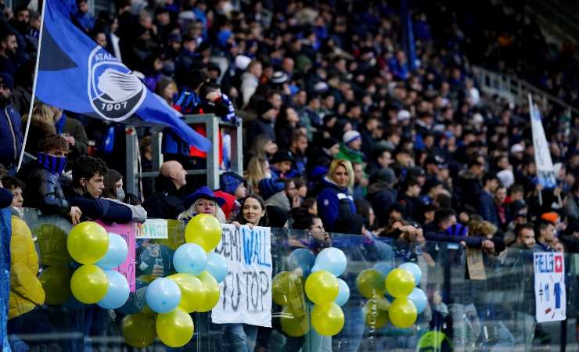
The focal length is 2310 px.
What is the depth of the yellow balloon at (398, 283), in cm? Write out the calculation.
Edges: (399, 267), (399, 298)
Physical size ≈ 28.5 cm
Size in the image = 298 − 267 = 31 px
Distance from the camera = focal length × physical size ÷ size in the image = 2310 × 28.5 ÷ 31 = 2123.7 cm
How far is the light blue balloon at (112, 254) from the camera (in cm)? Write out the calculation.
Edges: (119, 234), (105, 270)
Physical size ≈ 24.5 cm
Size in the image = √((119 − 105)² + (270 − 234)²) = 39 px
Distance from the camera = focal length × physical size ÷ size in the image = 2310 × 24.5 ÷ 39 = 1451.2 cm
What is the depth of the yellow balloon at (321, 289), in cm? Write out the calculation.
Edges: (304, 288), (338, 288)
Physical size ≈ 28.5 cm
Size in the image = 338 − 304 = 34 px
Distance from the camera = focal length × physical size ÷ size in the image = 2310 × 28.5 ÷ 34 = 1936.3 cm
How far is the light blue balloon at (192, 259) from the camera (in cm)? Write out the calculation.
Edges: (172, 259), (207, 259)
Physical size ≈ 24.3 cm
Size in the image = 207 − 172 = 35 px
Distance from the camera = focal length × physical size ÷ size in the image = 2310 × 24.3 ÷ 35 = 1603.8 cm
